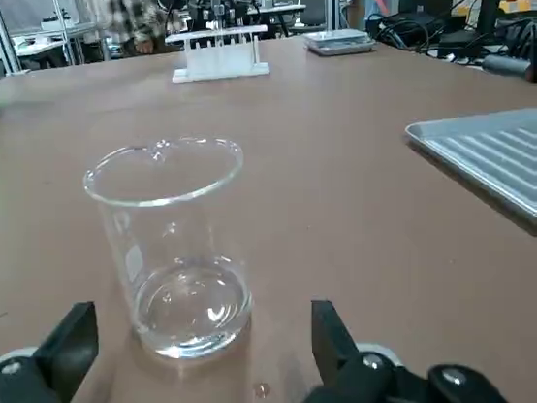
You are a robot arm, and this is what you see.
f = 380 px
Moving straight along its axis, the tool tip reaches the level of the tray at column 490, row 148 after 0.229 meters.
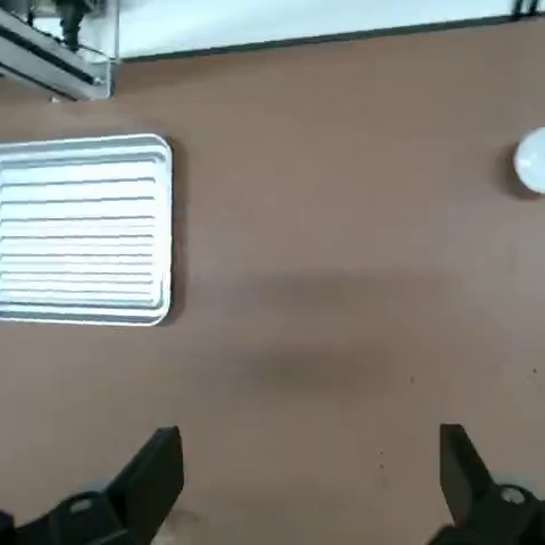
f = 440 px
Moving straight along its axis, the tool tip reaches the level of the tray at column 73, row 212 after 0.335 meters.
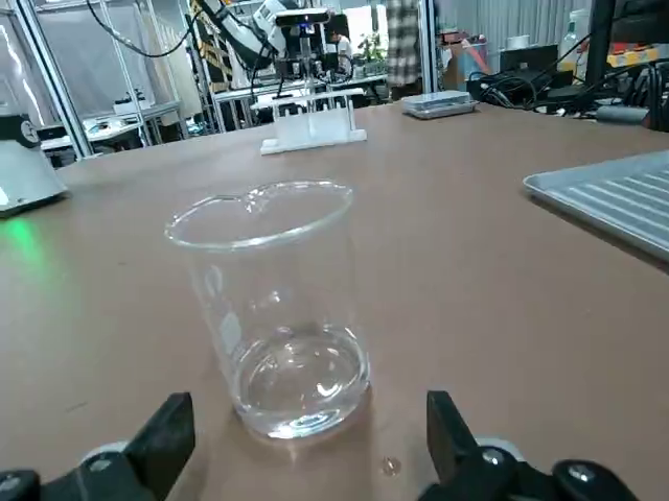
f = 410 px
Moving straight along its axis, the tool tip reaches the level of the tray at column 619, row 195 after 0.222 meters.
